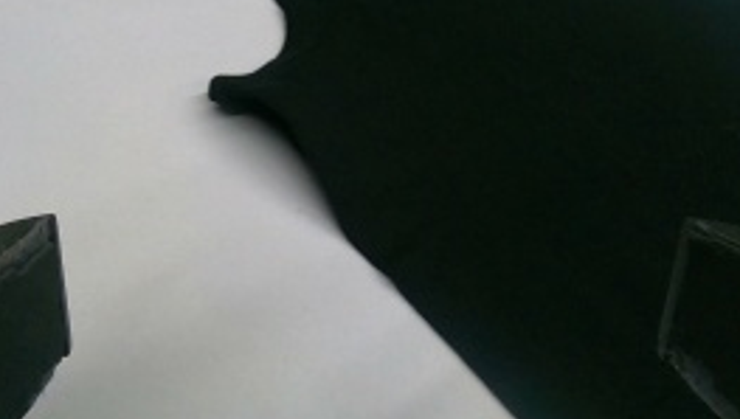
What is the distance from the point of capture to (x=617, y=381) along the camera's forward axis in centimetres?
20.1

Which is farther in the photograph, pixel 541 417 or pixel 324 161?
pixel 324 161

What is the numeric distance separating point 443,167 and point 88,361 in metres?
0.150

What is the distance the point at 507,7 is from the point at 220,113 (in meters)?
0.193

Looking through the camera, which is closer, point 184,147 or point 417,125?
point 184,147

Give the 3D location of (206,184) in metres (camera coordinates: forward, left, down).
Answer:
(0.220, 0.060, -0.009)

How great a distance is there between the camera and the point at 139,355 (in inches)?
6.74

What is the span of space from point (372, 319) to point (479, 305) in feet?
0.121

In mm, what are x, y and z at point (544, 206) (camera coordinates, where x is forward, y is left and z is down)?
(247, -67, -1)

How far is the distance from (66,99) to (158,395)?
0.133 m

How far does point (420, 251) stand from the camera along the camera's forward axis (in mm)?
218

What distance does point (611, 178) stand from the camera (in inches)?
10.55

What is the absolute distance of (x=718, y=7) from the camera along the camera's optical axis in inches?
16.23

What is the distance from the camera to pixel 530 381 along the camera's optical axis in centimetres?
19.4

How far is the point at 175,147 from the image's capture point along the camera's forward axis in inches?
9.03

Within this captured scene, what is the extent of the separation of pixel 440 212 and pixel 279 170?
0.063 metres

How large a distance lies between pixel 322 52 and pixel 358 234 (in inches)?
4.25

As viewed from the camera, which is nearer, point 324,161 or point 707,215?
point 324,161

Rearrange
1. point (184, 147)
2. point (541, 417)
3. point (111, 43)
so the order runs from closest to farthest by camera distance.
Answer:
1. point (541, 417)
2. point (184, 147)
3. point (111, 43)

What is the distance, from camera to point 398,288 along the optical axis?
20.8 cm

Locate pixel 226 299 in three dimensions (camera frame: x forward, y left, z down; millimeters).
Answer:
(191, 46, 28)

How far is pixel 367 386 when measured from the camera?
182 millimetres

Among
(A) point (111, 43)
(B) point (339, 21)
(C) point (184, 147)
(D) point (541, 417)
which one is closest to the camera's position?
(D) point (541, 417)
